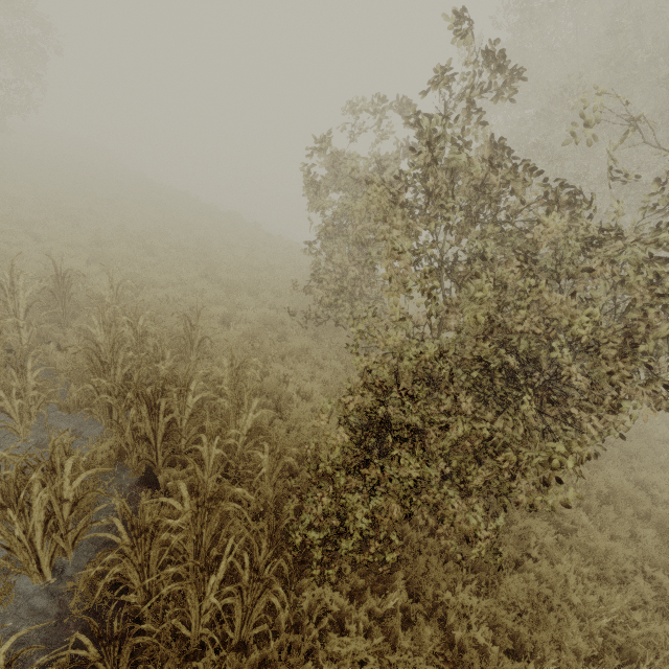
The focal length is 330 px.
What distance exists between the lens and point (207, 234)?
54.1 ft

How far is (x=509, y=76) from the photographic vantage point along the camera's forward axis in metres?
4.47

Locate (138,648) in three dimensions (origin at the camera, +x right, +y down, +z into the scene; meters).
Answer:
(-1.96, 3.15, 3.35)

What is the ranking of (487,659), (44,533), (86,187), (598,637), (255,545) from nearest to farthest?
(255,545) < (44,533) < (487,659) < (598,637) < (86,187)

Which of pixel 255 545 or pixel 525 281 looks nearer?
pixel 255 545

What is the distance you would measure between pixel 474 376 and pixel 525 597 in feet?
10.4

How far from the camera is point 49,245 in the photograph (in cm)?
1013

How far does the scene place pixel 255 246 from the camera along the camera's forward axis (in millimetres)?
16453

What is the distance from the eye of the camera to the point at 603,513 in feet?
20.6

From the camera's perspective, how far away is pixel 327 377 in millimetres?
7848

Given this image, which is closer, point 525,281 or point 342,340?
point 525,281

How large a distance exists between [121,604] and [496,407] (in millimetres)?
4828

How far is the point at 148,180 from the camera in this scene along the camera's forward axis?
24.4m

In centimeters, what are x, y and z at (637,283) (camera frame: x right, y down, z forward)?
(301, -50, 332)

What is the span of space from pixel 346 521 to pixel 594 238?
417 cm

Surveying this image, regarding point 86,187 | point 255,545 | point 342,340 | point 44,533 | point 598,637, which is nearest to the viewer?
point 255,545

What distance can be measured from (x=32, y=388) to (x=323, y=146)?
6.40 metres

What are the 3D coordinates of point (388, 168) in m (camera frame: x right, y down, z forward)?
(1.04, -3.20, 6.46)

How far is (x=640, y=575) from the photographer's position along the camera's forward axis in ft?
17.4

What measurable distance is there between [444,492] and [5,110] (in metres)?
28.3

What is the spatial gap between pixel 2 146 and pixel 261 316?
27610 millimetres

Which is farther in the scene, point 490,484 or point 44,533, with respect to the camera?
point 490,484

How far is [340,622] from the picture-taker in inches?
156
